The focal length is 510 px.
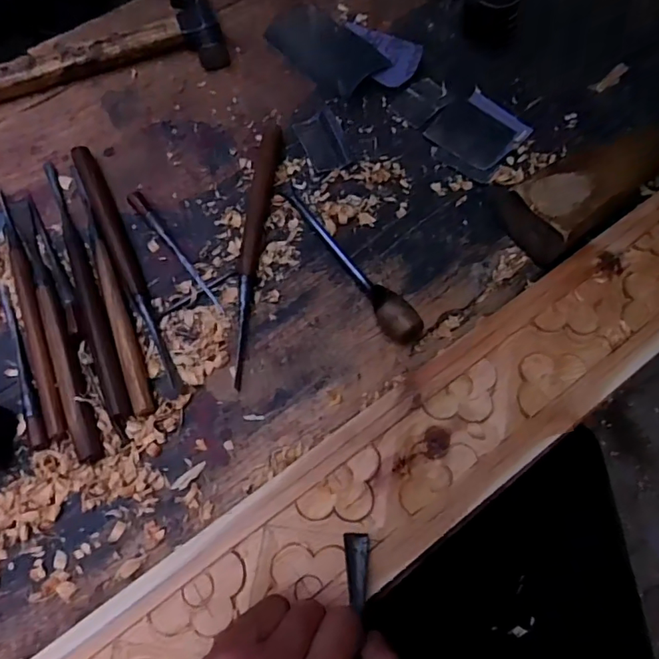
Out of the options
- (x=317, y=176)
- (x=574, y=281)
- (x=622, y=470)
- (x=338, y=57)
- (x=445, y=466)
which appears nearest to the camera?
(x=445, y=466)

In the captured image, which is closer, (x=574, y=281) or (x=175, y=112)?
(x=574, y=281)

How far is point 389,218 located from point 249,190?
0.129 metres

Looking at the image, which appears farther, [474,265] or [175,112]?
[175,112]

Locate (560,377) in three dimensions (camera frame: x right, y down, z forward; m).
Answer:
(0.172, 0.035, 0.380)

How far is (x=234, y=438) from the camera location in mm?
389

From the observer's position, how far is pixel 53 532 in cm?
36.5

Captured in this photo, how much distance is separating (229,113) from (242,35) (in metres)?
0.102

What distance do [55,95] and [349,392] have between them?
41.5cm

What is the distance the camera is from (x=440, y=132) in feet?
1.629

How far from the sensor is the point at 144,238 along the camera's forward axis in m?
0.450

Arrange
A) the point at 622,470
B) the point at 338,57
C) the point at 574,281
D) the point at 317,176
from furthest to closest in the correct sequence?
the point at 622,470 → the point at 338,57 → the point at 317,176 → the point at 574,281

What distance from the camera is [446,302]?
1.411 feet

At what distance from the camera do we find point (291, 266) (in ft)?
1.454

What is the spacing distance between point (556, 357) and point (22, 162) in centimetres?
50.3

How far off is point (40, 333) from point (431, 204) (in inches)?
13.77

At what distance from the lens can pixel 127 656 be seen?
315 mm

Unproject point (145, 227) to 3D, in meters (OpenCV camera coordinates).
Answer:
(-0.164, -0.090, 0.454)

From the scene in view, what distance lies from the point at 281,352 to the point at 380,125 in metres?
0.252

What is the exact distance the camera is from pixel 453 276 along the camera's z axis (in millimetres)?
439

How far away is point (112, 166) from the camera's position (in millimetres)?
483

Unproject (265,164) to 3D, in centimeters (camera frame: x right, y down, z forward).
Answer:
(-5.8, -15.0, 46.5)

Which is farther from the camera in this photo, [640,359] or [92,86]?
[92,86]
